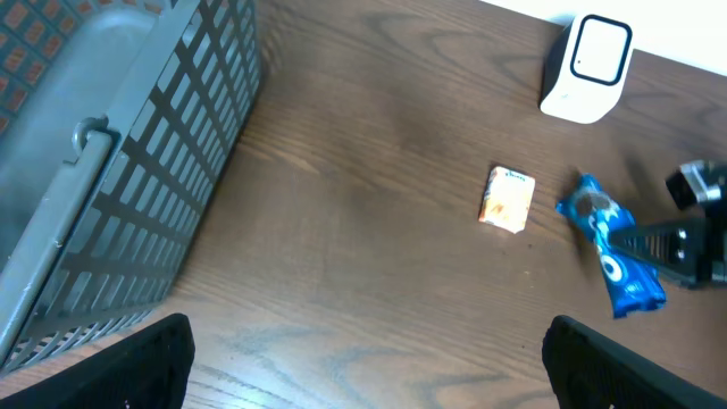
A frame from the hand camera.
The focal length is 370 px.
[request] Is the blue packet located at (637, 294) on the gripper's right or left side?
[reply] right
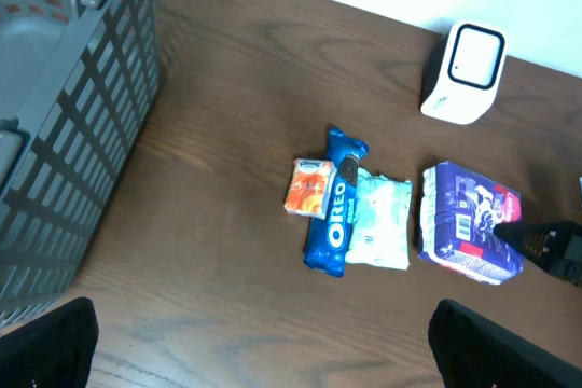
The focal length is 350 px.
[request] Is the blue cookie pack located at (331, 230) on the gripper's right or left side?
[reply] right
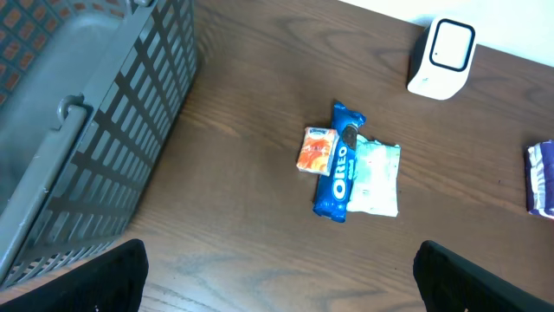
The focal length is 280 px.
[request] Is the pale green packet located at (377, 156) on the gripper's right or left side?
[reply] right
